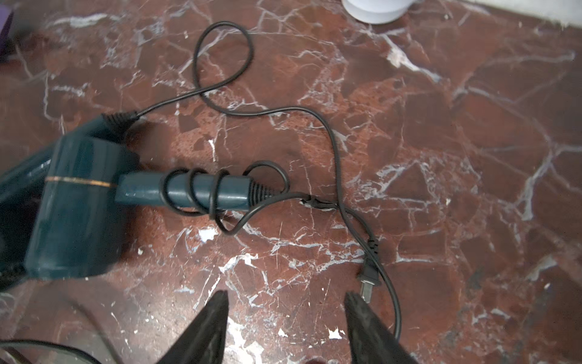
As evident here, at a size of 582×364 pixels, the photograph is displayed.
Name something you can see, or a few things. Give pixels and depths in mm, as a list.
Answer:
- plug (366, 281): 190 mm

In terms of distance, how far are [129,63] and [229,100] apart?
159 mm

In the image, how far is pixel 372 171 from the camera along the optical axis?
22.0 cm

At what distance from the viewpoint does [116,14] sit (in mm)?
305

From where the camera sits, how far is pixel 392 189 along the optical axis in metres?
0.215

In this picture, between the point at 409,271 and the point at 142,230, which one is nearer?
the point at 409,271

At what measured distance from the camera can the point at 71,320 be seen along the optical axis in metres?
0.217

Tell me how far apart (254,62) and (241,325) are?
28.2 cm

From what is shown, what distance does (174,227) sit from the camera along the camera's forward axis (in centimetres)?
22.8

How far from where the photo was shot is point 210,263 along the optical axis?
0.709 ft

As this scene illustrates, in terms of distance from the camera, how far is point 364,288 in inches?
7.57

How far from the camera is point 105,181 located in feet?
0.647

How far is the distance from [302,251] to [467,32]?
31.1 centimetres

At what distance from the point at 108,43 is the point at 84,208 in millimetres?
247

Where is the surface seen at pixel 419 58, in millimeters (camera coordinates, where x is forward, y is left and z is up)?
(243, -161, 138)

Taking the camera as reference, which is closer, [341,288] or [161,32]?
[341,288]

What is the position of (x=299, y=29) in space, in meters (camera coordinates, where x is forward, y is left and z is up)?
(0.268, -0.019, 0.189)

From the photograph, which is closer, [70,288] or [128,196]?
[128,196]
